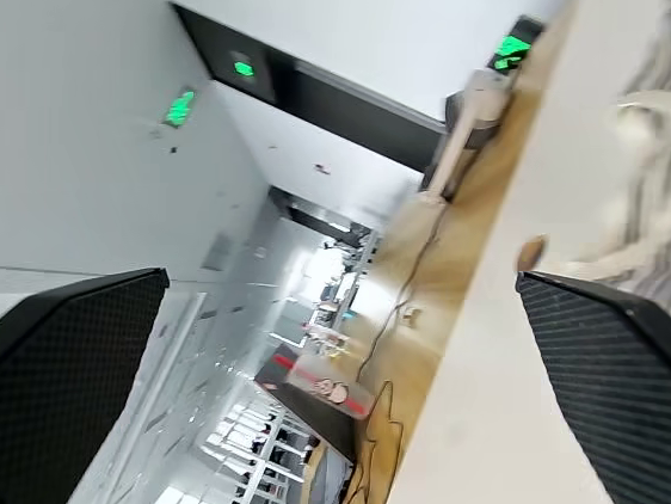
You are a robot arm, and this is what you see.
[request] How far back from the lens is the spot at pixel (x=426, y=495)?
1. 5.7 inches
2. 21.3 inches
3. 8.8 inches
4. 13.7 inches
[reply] 4
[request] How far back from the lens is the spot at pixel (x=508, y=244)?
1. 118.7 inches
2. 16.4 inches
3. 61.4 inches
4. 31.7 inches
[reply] 2
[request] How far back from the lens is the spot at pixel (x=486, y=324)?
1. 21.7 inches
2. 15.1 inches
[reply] 2
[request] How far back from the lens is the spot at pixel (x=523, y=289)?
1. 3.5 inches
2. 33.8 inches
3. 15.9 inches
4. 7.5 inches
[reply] 1
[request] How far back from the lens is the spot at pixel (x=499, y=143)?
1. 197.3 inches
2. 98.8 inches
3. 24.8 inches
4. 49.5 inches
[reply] 3
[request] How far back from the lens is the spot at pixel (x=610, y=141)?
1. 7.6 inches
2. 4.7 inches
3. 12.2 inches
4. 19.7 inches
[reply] 3
